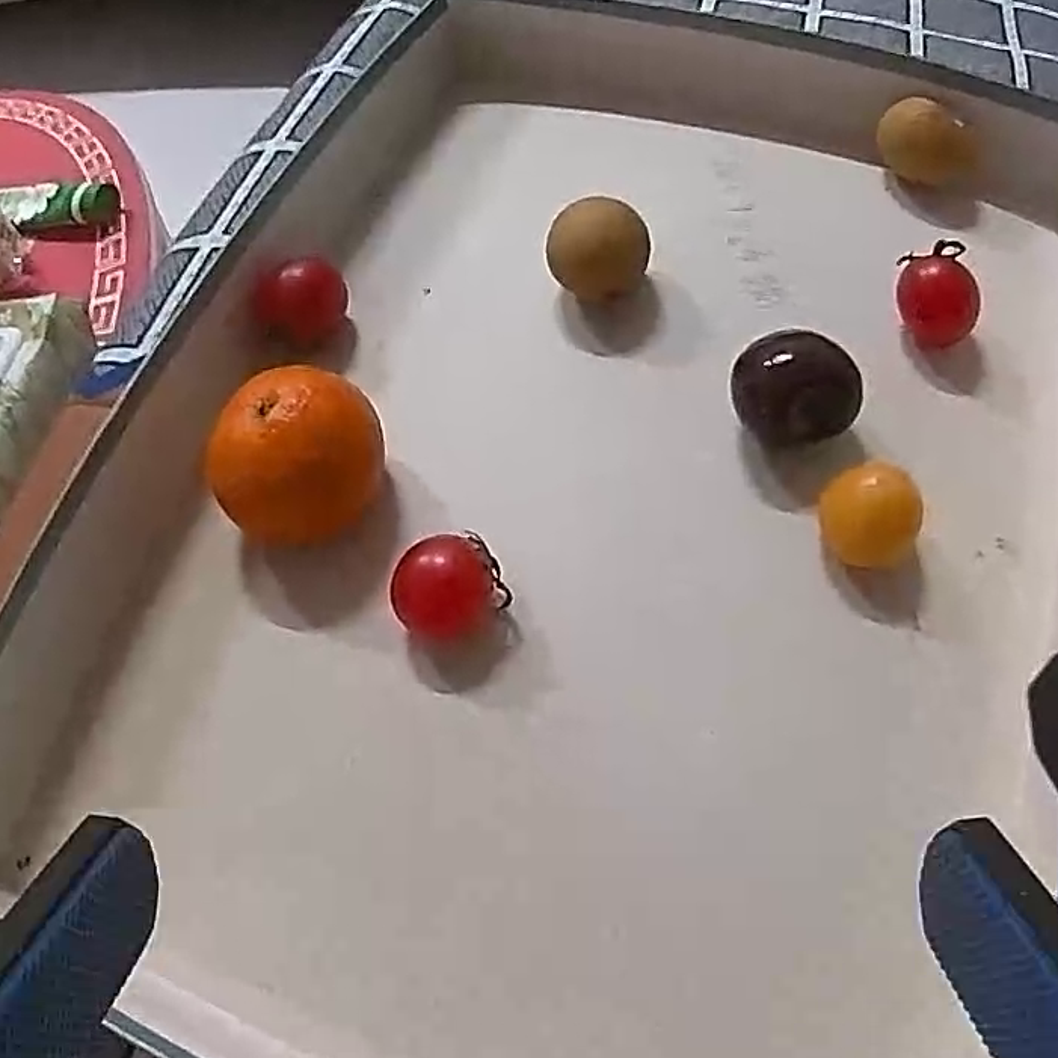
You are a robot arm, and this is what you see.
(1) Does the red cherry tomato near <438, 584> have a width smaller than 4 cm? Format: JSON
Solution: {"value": true}
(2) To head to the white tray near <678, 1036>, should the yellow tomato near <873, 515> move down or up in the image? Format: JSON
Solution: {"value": "down"}
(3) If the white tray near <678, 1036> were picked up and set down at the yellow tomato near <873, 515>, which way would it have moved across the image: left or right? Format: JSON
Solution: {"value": "right"}
